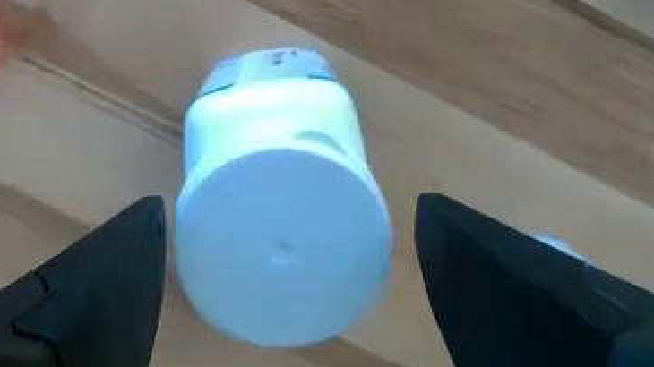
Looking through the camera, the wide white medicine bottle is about 9.8 cm away.
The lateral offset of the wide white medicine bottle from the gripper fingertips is 0.4 cm to the left.
